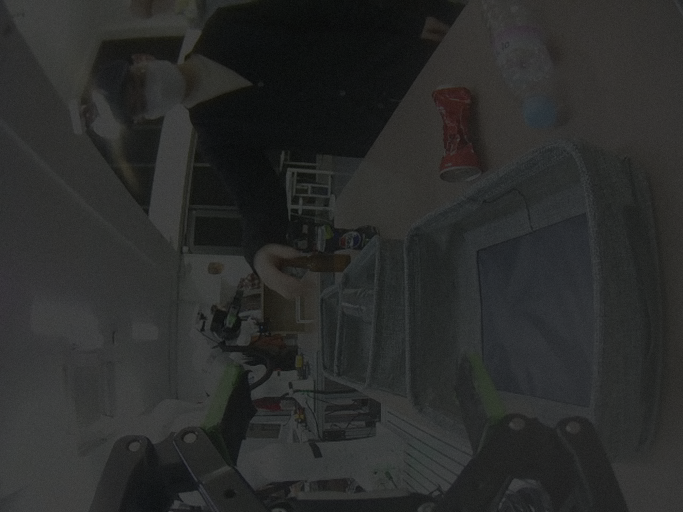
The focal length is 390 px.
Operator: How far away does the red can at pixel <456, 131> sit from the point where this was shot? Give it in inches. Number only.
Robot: 17.5
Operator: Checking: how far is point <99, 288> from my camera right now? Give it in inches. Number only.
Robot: 112.9
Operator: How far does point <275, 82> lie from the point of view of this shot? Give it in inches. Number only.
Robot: 31.8
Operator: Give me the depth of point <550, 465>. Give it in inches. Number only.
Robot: 3.4
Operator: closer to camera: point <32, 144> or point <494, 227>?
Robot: point <494, 227>
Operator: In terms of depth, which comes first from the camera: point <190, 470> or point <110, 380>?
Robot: point <190, 470>
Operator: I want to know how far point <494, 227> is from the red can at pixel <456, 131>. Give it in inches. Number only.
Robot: 5.3
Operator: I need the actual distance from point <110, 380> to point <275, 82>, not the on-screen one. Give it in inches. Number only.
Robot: 123.8
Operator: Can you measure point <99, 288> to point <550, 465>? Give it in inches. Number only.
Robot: 138.1
